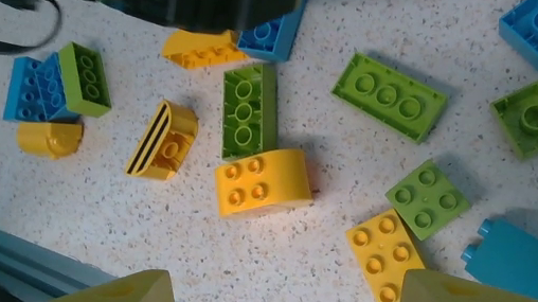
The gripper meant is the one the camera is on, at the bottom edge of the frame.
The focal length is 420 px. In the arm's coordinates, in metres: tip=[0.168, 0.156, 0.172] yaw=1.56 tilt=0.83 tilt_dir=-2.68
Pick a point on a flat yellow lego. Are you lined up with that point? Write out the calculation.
Flat yellow lego: at (390, 256)
Spot straight below the gripper: (406, 264)
Error right in the picture ~ -0.009 m
Error up in the picture ~ 0.004 m
Picture right, in the arm's axes = (cos(yaw), sin(yaw)) = (cos(1.56), sin(1.56)) = (0.011, 1.000)
Picture up, in the arm's axes = (-sin(yaw), cos(yaw)) = (-1.000, 0.011)
Move = error right * picture right + error up * picture up = -0.009 * (0.011, 1.000) + 0.004 * (-1.000, 0.011) = (-0.004, -0.009) m
Target = tip + move = (0.168, 0.156) + (-0.004, -0.009) = (0.164, 0.147) m
Distance to move = sqrt((-0.004)**2 + (-0.009)**2) = 0.010 m
Lined up (within 0.02 m)? 0.010 < 0.02, so yes
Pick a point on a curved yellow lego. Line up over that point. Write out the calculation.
Curved yellow lego: at (263, 180)
Spot straight below the gripper: (406, 264)
Error right in the picture ~ -0.076 m
Error up in the picture ~ 0.047 m
Picture right, in the arm's axes = (cos(yaw), sin(yaw)) = (cos(1.56), sin(1.56)) = (0.011, 1.000)
Picture up, in the arm's axes = (-sin(yaw), cos(yaw)) = (-1.000, 0.011)
Move = error right * picture right + error up * picture up = -0.076 * (0.011, 1.000) + 0.047 * (-1.000, 0.011) = (-0.048, -0.075) m
Target = tip + move = (0.168, 0.156) + (-0.048, -0.075) = (0.120, 0.081) m
Distance to move = sqrt((-0.048)**2 + (-0.075)**2) = 0.089 m
Lined up to begin with (within 0.02 m)? 0.089 >= 0.02, so no
